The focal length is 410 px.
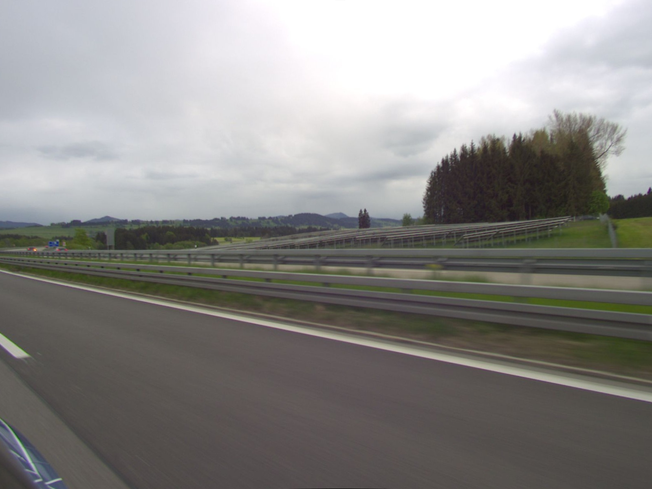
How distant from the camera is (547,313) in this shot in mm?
5360

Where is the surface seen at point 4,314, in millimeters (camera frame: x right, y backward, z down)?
(-7533, -9881, 1598)

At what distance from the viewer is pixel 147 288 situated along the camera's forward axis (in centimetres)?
1377

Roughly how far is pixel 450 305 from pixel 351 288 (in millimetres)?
2984

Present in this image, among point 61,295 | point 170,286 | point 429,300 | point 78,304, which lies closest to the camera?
point 429,300

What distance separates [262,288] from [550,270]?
6269mm

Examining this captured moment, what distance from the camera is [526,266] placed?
8.25 metres

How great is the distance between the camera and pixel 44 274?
946 inches

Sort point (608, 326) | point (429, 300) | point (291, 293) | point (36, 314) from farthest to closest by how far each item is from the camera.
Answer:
point (36, 314), point (291, 293), point (429, 300), point (608, 326)

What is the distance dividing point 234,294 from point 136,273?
6.11 meters

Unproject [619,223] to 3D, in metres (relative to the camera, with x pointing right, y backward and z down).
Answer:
(36.06, -48.47, -2.44)

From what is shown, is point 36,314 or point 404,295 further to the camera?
point 36,314

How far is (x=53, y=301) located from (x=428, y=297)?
11.7m

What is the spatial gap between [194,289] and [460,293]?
26.3ft

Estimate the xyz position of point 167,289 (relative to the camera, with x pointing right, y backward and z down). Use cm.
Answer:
(-493, -1288, 137)

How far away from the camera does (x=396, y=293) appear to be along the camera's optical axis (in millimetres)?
7967

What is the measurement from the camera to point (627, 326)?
15.5 ft

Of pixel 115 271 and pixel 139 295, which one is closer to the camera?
pixel 139 295

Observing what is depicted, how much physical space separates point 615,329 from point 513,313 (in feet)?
3.94

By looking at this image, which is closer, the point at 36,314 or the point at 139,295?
the point at 36,314

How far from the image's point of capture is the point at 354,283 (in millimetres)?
7970

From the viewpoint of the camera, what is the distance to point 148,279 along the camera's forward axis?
554 inches

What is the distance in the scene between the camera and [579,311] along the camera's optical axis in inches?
199
